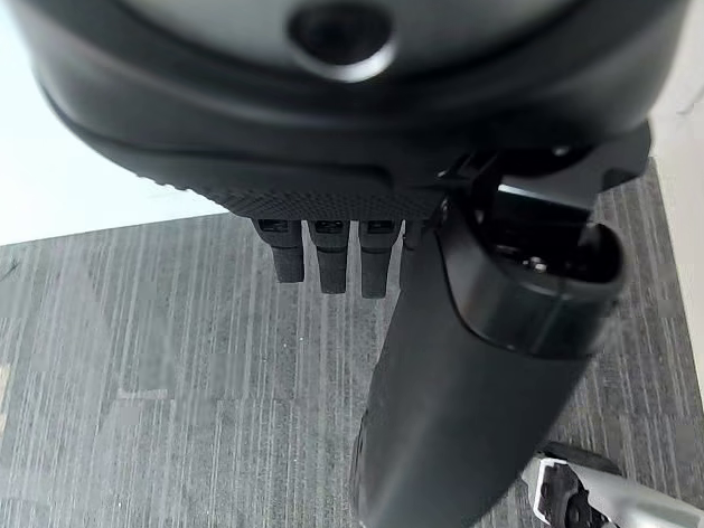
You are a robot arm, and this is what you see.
Depth of the point at column 391, row 502 from the viewer, in meters? A rough figure will do.
I'd say 0.08 m.
Please determine whether the point at column 260, row 324 is closer to the camera than the point at column 421, row 429.
no
What depth does the camera see the point at column 682, row 197 at, in meters? A rough figure will do.
0.47 m or so.
camera to the point at column 228, row 350 distance pls
[meters] A rough figure will do.
Depth: 0.62 m.
Depth estimate for the point at column 399, row 371, please. [meters] A rough figure will do.
It's 0.07 m away.
Report the depth value at the point at column 260, row 83. [meters] A rough figure will do.
I'd estimate 0.05 m.
